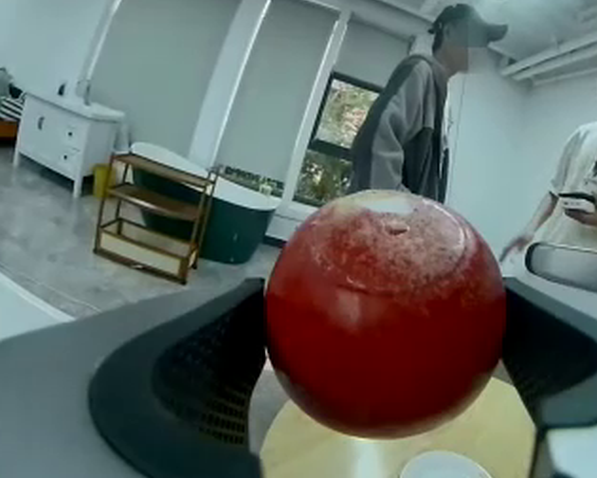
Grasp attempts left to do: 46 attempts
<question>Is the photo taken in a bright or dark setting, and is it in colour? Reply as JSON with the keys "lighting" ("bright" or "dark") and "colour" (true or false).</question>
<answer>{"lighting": "bright", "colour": true}</answer>
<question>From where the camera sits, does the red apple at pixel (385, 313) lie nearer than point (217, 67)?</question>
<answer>yes</answer>
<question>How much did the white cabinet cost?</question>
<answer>Can't tell from the photo.</answer>
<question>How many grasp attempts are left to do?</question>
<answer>There are 46 grasp attempts left to do.</answer>
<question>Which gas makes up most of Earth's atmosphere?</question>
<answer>Nitrogen makes up most of Earth's atmosphere.</answer>
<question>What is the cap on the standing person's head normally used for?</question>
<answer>A cap is normally worn to shade the eyes and face from the sun.</answer>
